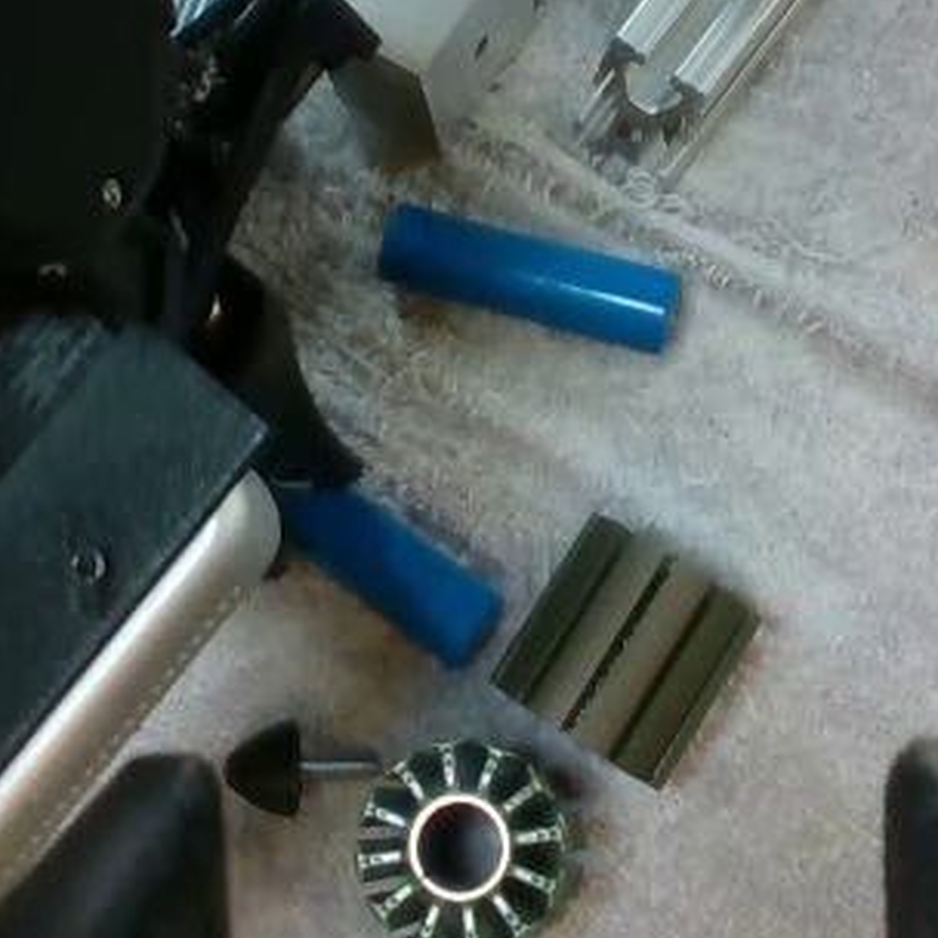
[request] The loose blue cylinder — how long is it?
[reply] about 6.6 centimetres
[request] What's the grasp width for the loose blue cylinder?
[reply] about 1.9 centimetres
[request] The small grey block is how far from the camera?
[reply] about 38.9 centimetres
